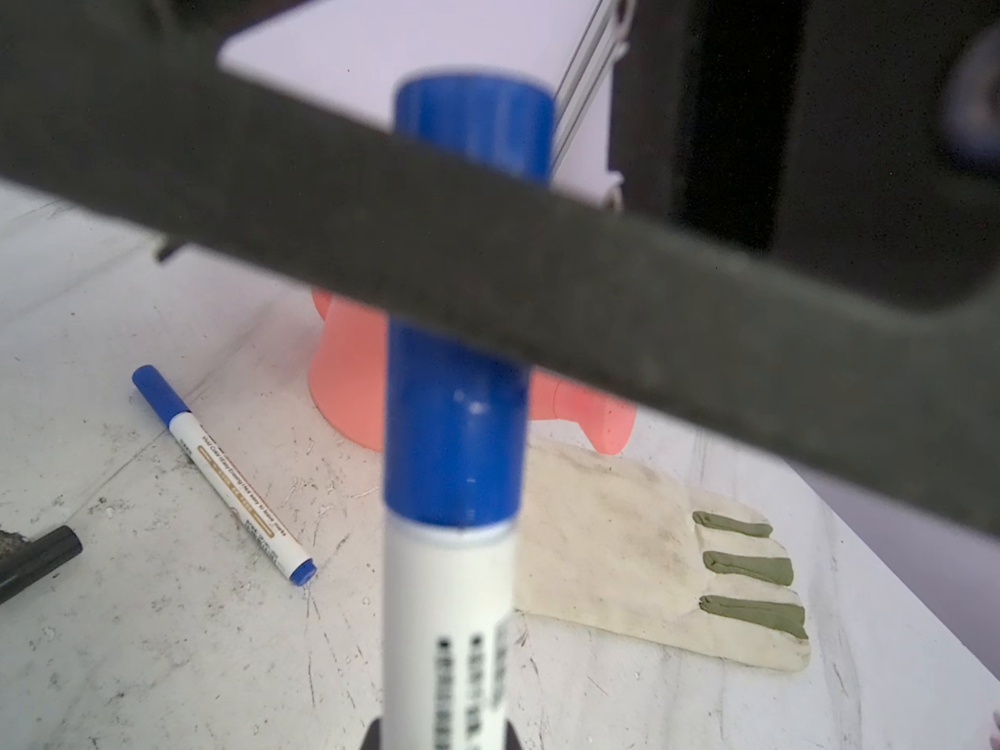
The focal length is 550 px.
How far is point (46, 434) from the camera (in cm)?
25.8
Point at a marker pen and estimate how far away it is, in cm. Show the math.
Position in the image: (287, 555)
Endpoints: (136, 370), (308, 580)
Apparent size = √((308 - 136)² + (580 - 370)²) = 271 px
True size ≈ 13.9 cm
Depth = focal length × true size / apparent size = 550 × 13.9 / 271 = 28.2 cm
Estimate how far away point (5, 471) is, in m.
0.242
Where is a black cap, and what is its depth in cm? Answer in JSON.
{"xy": [55, 548], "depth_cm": 22.3}
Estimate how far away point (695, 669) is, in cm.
33.1
